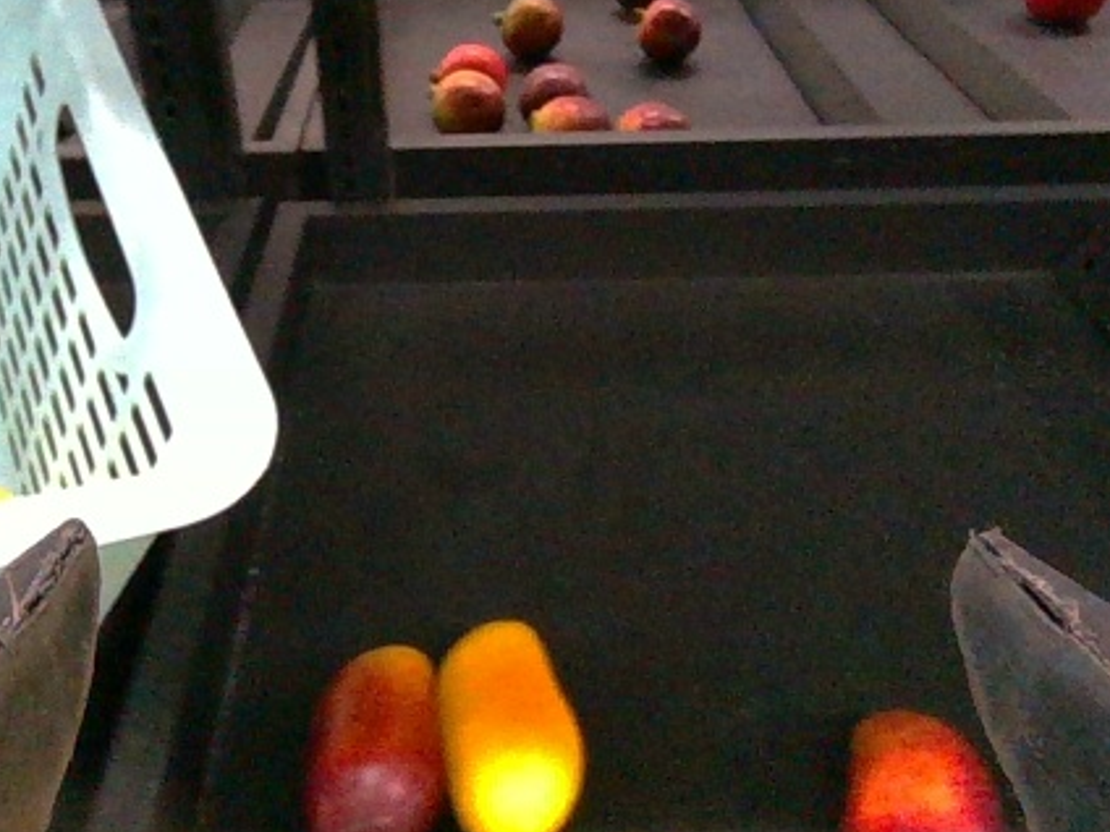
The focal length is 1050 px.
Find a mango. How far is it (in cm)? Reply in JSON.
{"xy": [509, 728], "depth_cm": 49.3}
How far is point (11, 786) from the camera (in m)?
0.08
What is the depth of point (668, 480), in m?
0.71
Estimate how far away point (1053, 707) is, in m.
0.09
